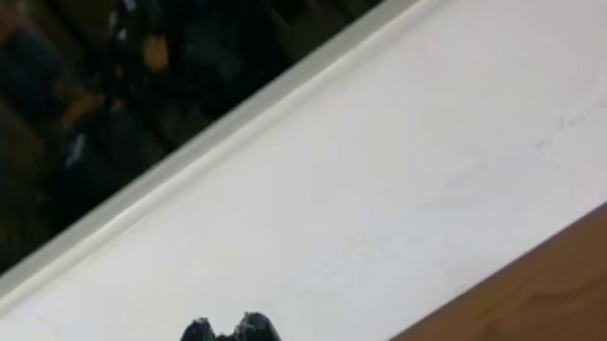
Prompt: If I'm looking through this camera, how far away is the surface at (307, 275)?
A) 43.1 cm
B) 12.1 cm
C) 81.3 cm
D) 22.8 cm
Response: C

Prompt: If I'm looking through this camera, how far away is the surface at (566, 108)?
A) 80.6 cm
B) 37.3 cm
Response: A

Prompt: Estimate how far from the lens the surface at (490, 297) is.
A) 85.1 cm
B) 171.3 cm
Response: A

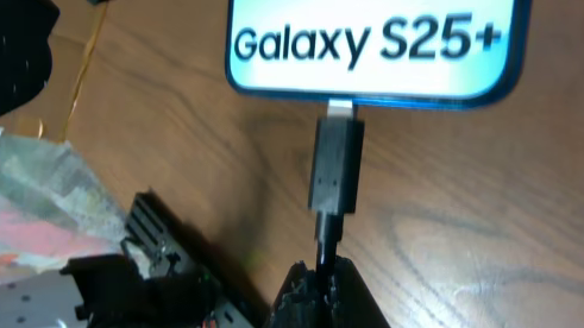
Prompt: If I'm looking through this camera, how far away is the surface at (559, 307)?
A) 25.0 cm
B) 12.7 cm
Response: A

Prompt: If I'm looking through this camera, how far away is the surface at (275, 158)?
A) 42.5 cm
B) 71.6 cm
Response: A

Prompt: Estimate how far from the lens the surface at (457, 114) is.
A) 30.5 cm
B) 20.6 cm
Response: A

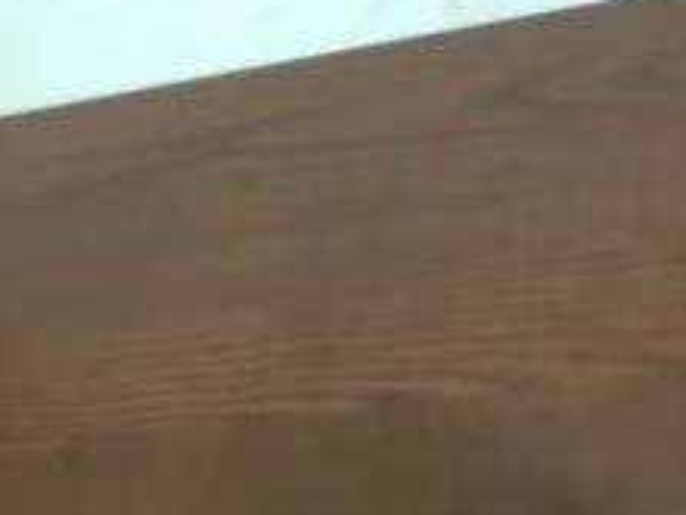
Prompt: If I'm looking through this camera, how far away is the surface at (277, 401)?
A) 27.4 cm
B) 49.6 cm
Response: B

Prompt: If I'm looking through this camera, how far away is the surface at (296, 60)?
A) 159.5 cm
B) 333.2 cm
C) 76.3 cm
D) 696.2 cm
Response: C

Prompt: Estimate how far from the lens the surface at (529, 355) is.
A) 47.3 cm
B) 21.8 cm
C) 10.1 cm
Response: A

